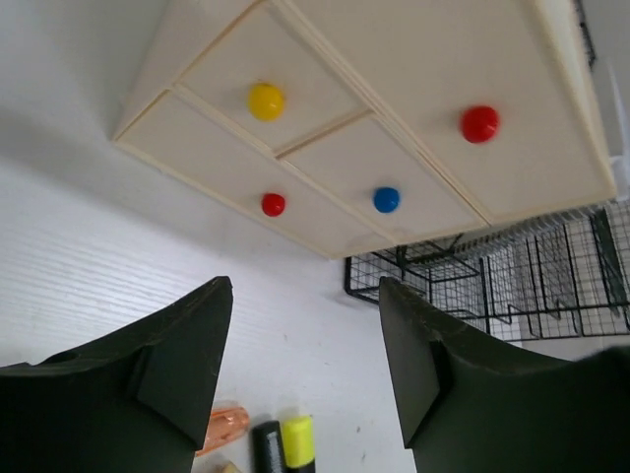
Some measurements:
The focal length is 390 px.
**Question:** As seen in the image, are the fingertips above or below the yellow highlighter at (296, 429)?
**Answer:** above

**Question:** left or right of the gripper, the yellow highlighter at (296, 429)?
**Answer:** left

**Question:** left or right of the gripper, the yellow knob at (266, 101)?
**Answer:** left

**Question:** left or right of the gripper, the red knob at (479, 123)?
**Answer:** right

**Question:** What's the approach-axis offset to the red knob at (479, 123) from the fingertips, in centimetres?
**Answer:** 8.6 cm

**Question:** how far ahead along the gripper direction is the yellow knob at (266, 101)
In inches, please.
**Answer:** 3.8 in

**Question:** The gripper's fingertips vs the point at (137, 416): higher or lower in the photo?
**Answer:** higher

